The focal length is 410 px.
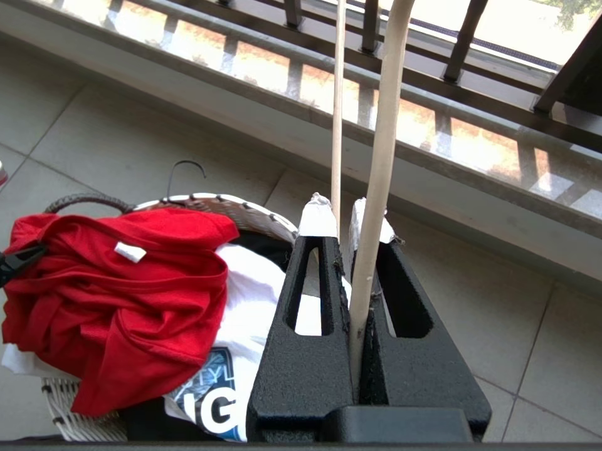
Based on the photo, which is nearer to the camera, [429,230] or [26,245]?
[26,245]

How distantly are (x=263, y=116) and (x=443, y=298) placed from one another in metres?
0.480

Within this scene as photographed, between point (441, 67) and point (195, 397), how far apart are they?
51.7 cm

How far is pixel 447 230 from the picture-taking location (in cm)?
80.0

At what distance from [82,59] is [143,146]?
23.1 cm

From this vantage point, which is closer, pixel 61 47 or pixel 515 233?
pixel 515 233

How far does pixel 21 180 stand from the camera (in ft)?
3.184

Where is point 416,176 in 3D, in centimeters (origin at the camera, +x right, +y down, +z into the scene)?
(18.8, -8.0, 66.8)

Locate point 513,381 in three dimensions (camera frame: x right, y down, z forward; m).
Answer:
(0.378, 0.276, 0.716)

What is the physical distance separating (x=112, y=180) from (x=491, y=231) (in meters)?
0.806

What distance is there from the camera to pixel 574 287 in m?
0.744

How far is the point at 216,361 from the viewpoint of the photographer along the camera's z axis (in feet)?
1.472

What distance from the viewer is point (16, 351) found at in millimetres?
484

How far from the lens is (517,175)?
55.2 centimetres

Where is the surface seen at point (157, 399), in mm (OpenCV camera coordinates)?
(-162, 197, 466)

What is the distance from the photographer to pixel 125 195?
93.0 centimetres

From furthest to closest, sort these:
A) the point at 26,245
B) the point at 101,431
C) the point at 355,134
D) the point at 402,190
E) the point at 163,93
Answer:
the point at 163,93, the point at 402,190, the point at 355,134, the point at 101,431, the point at 26,245

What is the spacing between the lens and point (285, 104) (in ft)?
2.135

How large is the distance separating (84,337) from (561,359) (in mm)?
756

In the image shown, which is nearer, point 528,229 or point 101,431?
point 101,431

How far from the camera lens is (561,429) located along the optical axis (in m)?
0.677

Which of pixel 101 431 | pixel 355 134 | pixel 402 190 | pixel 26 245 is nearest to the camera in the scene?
pixel 26 245

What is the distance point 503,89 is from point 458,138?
0.083m
